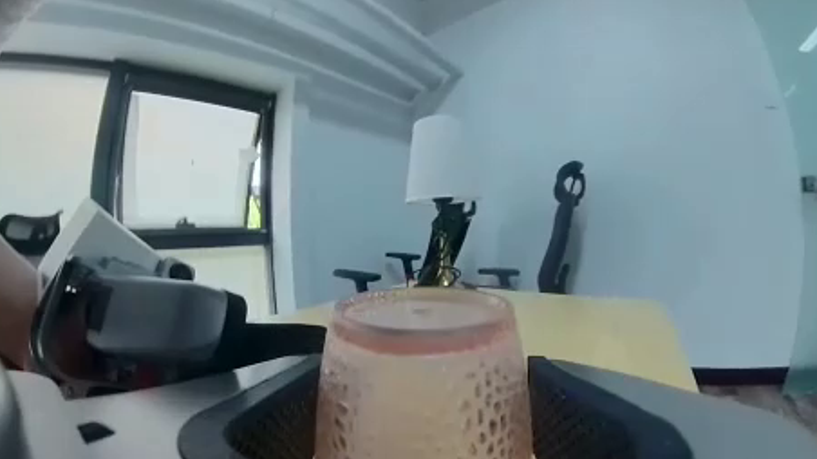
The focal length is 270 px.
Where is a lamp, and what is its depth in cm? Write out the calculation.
Position in the image: (443, 177)
Edges: (407, 201), (474, 201)
Apparent size = 474 - 407 = 67 px
Actual size ≈ 13.0 cm
Distance from the camera = focal length · actual size / apparent size = 270 · 13.0 / 67 = 52.4 cm
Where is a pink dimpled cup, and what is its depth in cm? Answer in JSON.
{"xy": [423, 409], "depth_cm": 6.1}
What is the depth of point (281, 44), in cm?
124.8
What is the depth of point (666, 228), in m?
1.068
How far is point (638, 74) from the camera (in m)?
1.099
